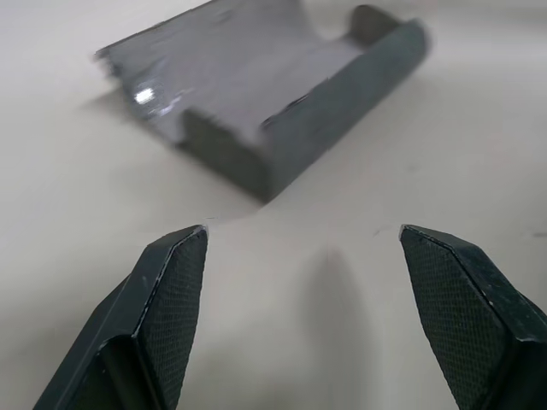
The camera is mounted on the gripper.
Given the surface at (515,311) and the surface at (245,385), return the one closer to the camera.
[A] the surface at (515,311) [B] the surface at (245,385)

[A] the surface at (515,311)

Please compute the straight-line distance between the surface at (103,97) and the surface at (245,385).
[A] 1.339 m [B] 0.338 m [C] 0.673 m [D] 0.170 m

[D] 0.170 m

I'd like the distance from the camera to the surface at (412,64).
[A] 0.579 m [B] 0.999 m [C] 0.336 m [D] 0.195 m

[D] 0.195 m

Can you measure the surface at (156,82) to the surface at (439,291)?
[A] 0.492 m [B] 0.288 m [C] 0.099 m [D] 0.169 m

[D] 0.169 m

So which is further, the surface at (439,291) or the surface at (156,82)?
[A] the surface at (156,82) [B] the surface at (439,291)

[A] the surface at (156,82)

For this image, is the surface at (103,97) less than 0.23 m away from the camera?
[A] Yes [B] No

[A] Yes

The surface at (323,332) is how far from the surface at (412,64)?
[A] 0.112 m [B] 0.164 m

[B] 0.164 m

